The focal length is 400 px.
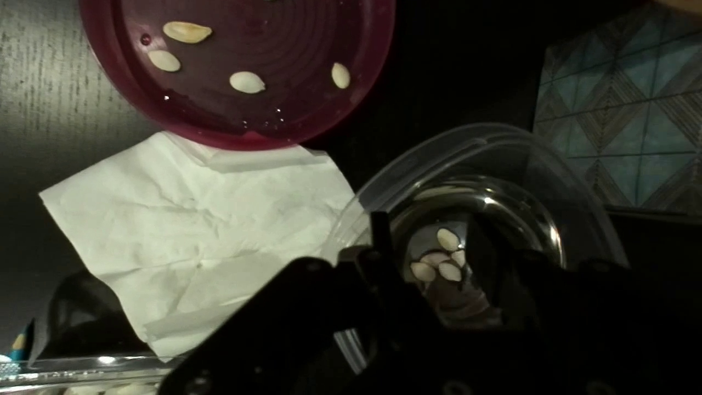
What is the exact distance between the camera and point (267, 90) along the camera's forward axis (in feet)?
0.874

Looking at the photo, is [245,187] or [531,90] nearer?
[245,187]

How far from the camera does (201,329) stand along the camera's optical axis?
0.248 meters

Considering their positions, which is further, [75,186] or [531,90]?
[531,90]

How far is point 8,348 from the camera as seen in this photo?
0.827 feet

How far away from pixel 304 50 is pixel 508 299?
20.7 centimetres

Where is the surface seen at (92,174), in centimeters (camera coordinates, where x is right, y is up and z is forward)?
(-16.2, 1.5, 25.1)

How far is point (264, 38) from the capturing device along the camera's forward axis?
0.264 meters

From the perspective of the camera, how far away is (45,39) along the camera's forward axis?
246 mm

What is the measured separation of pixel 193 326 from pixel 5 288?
0.389 ft

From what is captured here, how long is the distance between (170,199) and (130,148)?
4.1 centimetres

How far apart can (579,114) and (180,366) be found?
266 millimetres

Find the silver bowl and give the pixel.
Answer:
[521,206]

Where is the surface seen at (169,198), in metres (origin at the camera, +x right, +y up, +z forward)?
(-0.119, 0.001, 0.259)

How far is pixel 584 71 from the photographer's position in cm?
26.0

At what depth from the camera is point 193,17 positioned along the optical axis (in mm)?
255

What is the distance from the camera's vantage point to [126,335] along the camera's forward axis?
263mm

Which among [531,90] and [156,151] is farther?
[531,90]
